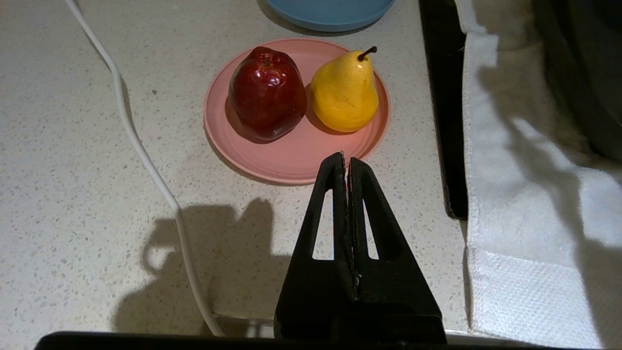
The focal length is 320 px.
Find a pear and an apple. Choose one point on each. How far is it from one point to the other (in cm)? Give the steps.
Pear: pixel (344, 94), depth ≈ 29.3 cm
Apple: pixel (266, 88), depth ≈ 27.2 cm
Gap in the image plane ≈ 6.9 cm
Depth gap = 29.3 - 27.2 = 2.1 cm
Distance = √(gap in the image plane² + depth gap²) = √(6.9² + 2.1²) = 7.2 cm
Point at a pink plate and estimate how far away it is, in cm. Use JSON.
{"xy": [284, 161], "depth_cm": 32.4}
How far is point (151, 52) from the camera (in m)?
0.395
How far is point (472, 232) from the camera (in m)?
0.294
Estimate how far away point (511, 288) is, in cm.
27.4
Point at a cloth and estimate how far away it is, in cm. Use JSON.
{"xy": [545, 187], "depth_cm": 31.5}
